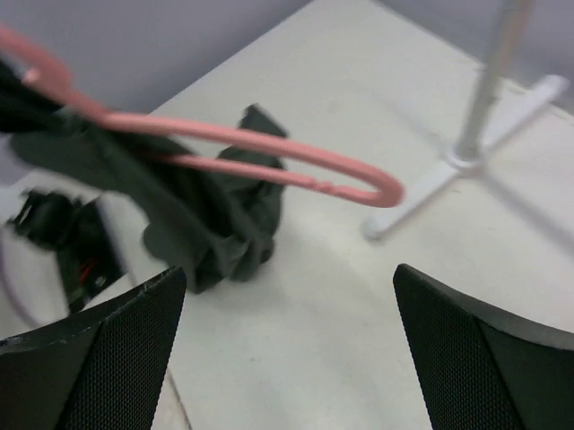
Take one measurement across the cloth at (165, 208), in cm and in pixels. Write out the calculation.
Real size ≈ 33.4 cm
Edges: (9, 144), (272, 252)
Size in the image = √((272 - 9)² + (252 - 144)²) = 284 px
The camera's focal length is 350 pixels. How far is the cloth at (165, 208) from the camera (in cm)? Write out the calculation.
Depth = focal length · real size / size in the image = 350 · 33.4 / 284 = 41.2 cm
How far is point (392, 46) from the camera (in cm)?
68.4
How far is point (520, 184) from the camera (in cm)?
49.9
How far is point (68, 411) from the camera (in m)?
0.072
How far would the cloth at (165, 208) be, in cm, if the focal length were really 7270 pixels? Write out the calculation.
Depth = focal length · real size / size in the image = 7270 · 33.4 / 284 = 855.0 cm
